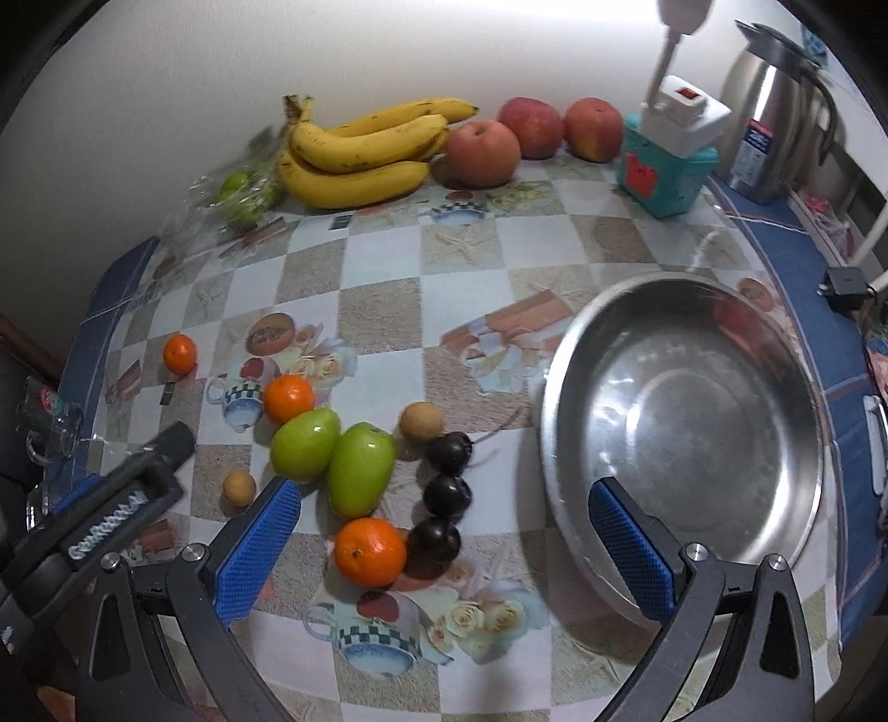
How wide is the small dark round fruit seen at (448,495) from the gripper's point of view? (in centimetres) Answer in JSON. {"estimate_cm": 2.5}
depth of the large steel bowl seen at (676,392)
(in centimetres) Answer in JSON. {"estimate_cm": 19.3}
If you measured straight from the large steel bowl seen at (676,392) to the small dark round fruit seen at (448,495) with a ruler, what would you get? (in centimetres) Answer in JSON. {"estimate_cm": 16.7}
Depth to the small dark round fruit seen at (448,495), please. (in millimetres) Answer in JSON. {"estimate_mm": 171}
